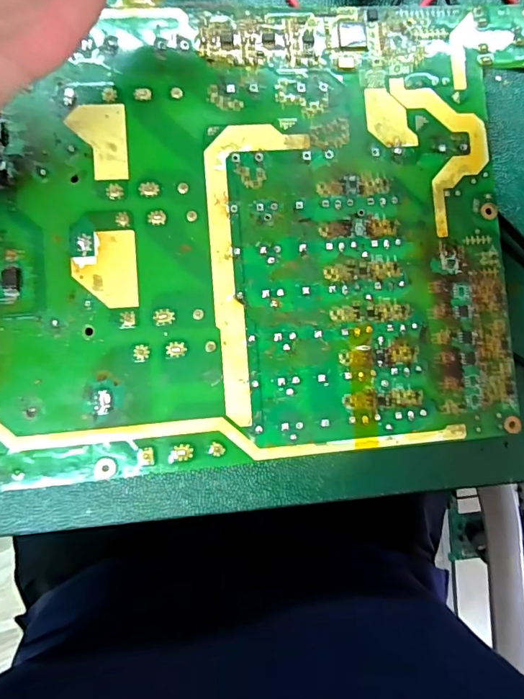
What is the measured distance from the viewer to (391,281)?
0.625 feet

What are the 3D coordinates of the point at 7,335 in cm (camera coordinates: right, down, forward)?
(-10.0, -0.7, 19.1)

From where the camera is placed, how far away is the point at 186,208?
191mm

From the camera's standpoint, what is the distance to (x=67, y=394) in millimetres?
192

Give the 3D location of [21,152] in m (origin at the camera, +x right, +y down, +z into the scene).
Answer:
(-0.098, -0.082, 0.192)

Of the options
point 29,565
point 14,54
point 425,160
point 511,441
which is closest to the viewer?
point 14,54

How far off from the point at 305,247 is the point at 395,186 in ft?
0.161

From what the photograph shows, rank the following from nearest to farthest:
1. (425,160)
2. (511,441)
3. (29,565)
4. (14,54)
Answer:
1. (14,54)
2. (425,160)
3. (511,441)
4. (29,565)

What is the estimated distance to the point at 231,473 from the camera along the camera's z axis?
0.230 meters

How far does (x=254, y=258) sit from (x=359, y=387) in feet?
0.232

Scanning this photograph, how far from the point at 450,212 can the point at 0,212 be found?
19.0 cm

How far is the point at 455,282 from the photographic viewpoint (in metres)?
0.190

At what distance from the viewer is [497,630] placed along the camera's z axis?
0.399 meters

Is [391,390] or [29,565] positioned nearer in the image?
[391,390]

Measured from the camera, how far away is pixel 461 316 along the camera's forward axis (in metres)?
0.190

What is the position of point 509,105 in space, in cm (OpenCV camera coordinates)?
(13.4, -13.2, 22.2)

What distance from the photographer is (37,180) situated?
7.57 inches

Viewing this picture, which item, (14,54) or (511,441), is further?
(511,441)

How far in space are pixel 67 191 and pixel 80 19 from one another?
65 mm

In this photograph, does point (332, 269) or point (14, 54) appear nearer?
point (14, 54)

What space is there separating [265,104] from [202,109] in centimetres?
2.7

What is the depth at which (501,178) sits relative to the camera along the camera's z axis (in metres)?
0.225

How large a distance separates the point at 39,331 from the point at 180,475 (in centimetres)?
9.3
